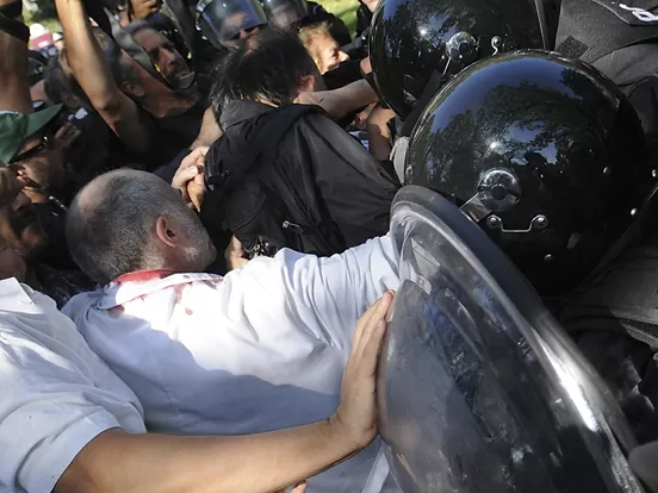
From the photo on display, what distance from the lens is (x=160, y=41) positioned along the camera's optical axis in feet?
18.4

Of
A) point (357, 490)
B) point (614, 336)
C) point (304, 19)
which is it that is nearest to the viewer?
point (614, 336)

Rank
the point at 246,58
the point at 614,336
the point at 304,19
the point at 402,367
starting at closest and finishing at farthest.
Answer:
the point at 402,367
the point at 614,336
the point at 246,58
the point at 304,19

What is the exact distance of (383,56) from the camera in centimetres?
256

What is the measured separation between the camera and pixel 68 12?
155 inches

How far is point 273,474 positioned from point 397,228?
18.4 inches

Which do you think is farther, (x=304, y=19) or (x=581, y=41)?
(x=304, y=19)

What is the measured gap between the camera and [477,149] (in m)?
1.62

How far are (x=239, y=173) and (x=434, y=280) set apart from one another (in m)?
1.90

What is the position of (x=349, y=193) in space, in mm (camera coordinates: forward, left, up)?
(2924, -75, 184)

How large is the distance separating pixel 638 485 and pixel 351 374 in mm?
559

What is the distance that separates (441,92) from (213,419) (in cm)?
93

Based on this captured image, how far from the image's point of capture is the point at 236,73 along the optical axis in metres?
3.44

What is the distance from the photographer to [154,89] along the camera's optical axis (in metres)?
4.89

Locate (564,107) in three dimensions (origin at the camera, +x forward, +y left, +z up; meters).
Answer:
(1.59, -0.46, 0.27)

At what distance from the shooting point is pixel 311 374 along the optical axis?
2.02 meters

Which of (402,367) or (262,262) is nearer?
(402,367)

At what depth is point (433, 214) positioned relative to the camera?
1.22 m

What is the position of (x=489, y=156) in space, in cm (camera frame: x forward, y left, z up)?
(161, -31, 18)

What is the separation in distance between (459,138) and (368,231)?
132 centimetres

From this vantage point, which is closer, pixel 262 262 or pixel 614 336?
pixel 614 336

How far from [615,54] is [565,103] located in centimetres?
61

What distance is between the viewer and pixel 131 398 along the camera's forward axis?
5.94 feet
